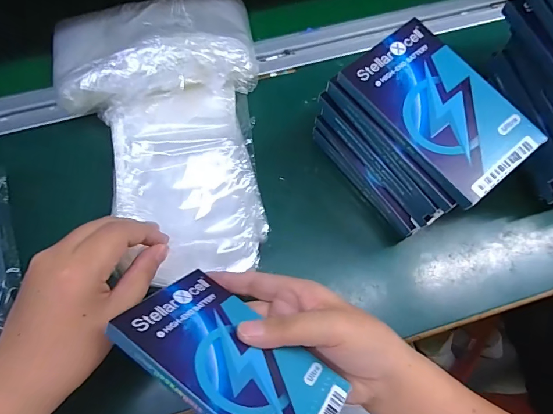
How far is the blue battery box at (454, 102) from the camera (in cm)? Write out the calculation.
Endpoints: (377, 44), (507, 175)
Physical span ≈ 13.4 cm
Span in the image = √((507 − 377)² + (175 − 44)²) = 185 px
Focal length ≈ 370 px
Distance from the camera = focal length × physical span / span in the image = 370 × 13.4 / 185 = 26.8 cm
